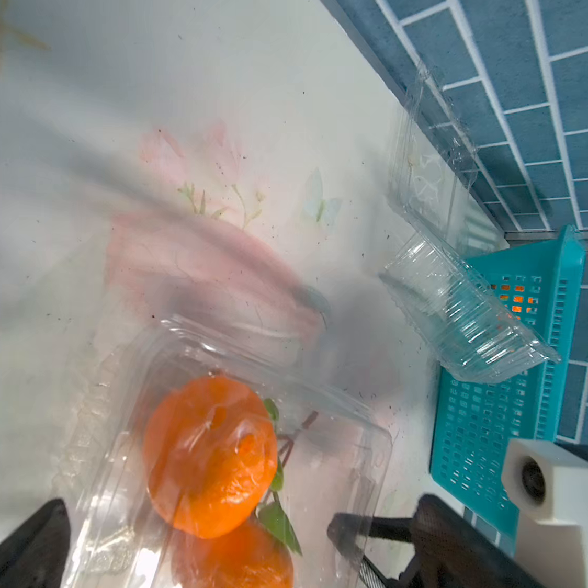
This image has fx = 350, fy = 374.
Query: Where does the orange at (209, 446) sit laterally compared with the fingertips (centimeters)?
Result: left: 1.3 centimeters
Query: What's the sideways correction so the jaws line up with the container at (136, 555) (centimeters)?
Result: left: 5.2 centimeters
Query: Report the container at (136, 555)'s offset above or below the gripper's aim line in the gripper frame. (Unit: centimeters)
Result: down: 9.5 centimeters
Query: I need to center on the teal basket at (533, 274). Shift left or right?
Result: right
Query: How far in the gripper's pointing direction does the container at (136, 555) lie beyond the fingertips (centimeters)?
Result: 4.0 centimeters
